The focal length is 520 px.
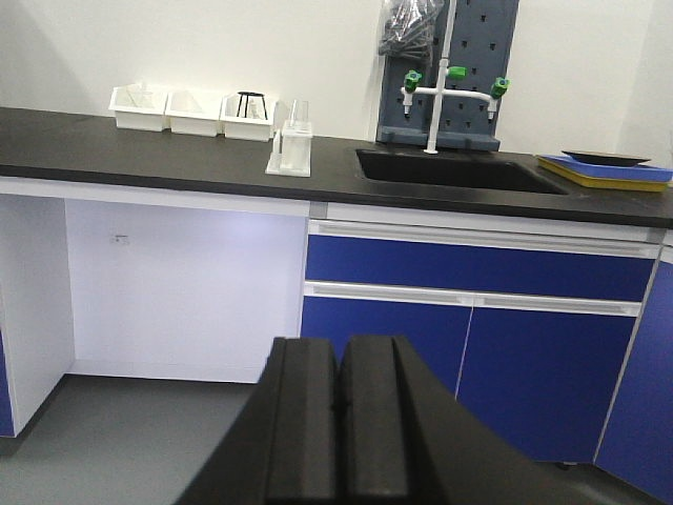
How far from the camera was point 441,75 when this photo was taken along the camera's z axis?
5.162 ft

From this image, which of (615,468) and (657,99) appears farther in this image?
(657,99)

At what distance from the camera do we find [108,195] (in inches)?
41.96

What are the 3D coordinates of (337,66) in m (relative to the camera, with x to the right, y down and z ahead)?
(0.006, -0.553, 1.711)

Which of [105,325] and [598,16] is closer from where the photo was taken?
[105,325]

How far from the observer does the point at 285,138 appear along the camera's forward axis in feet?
3.795

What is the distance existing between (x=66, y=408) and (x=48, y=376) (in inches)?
4.06

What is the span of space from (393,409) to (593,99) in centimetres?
195.6

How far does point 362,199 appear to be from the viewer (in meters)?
1.074

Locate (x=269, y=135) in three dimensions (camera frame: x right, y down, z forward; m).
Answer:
(-0.197, -0.303, 1.570)

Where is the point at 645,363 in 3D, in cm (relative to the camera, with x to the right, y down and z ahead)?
(70.7, 29.1, 120.1)

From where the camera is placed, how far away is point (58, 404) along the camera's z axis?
1.474 meters

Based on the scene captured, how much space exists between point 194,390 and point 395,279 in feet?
2.573

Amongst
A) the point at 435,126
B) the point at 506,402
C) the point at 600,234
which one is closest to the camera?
the point at 600,234

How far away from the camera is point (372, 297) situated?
1.162 metres

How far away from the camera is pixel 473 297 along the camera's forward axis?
117.8cm

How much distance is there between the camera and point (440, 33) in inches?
64.91

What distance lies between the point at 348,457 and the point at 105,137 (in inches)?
58.23

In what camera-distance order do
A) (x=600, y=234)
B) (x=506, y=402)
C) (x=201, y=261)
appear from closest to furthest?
(x=600, y=234)
(x=506, y=402)
(x=201, y=261)

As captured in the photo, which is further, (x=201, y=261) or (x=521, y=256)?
(x=201, y=261)

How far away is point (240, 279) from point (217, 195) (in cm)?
49.2

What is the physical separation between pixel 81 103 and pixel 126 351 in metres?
0.826

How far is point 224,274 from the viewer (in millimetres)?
1503
